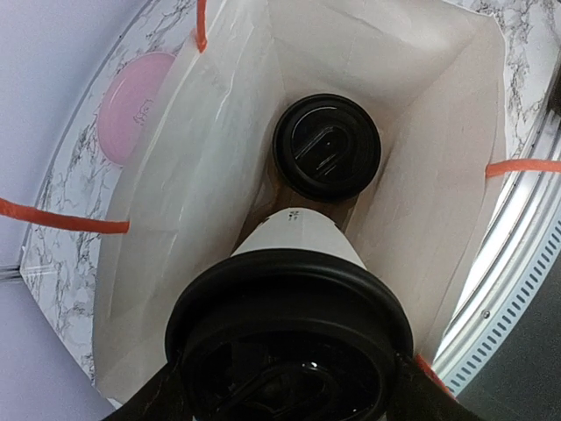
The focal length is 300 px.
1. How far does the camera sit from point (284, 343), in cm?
7.3 cm
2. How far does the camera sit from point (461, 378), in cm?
30.4 cm
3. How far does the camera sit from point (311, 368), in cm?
7.3 cm
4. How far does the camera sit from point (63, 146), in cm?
49.4 cm
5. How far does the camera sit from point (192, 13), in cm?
42.5 cm
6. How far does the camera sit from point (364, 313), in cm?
7.8 cm
